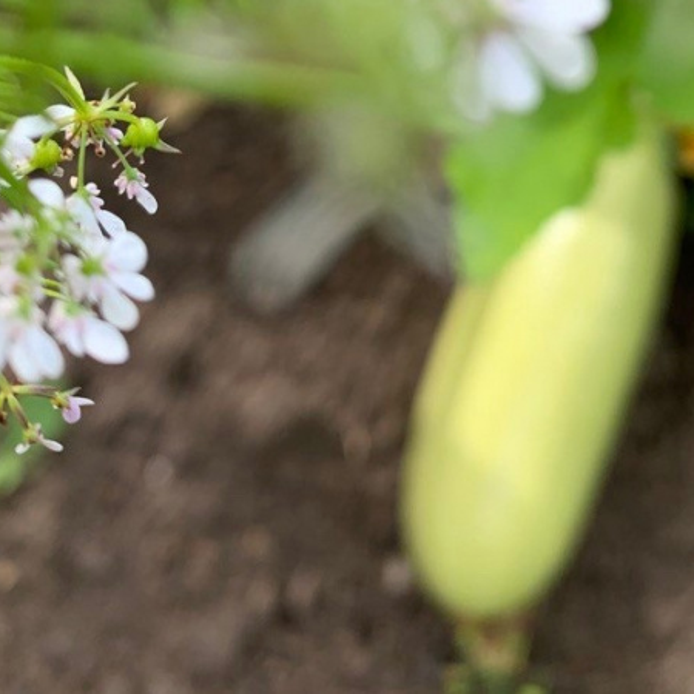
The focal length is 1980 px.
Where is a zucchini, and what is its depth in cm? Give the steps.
Pixel: (535, 390)
Endpoints: (443, 608), (646, 127)
Size in pixels = √((646 − 443)² + (608 − 127)²) = 522 px
Physical size ≈ 17.6 cm
Depth = focal length × physical size ÷ size in pixels = 1980 × 17.6 ÷ 522 = 66.8 cm
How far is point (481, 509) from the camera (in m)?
0.66
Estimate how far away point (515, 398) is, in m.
0.66
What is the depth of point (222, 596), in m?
0.66
